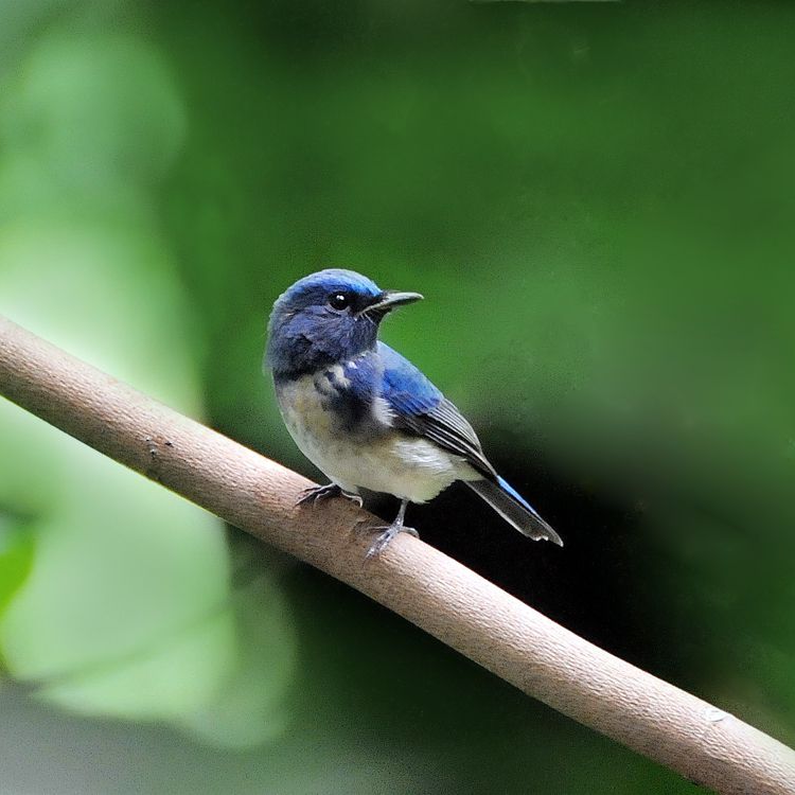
gripper opening for the bird at [374, 406] (centimetres): 5
depth of the bird at [374, 406] (centimetres): 41
